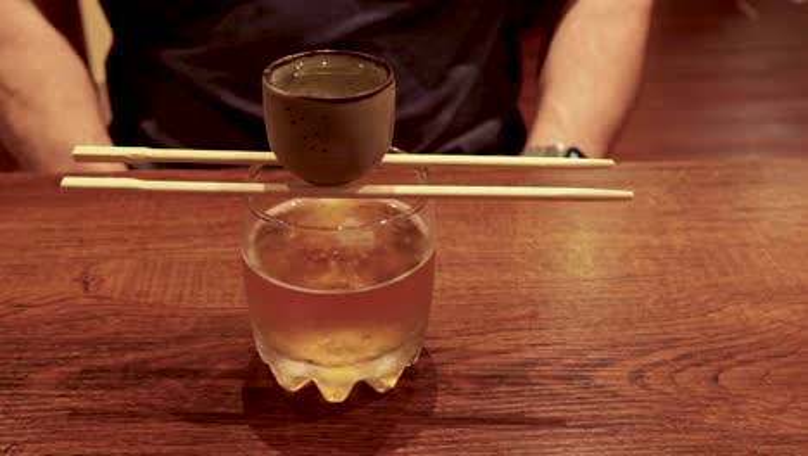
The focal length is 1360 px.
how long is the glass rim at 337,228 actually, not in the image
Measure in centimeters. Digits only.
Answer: 6.9
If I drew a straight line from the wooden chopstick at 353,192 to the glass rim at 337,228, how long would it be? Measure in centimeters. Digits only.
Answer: 1.5
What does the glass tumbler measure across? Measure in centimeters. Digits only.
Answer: 7.4
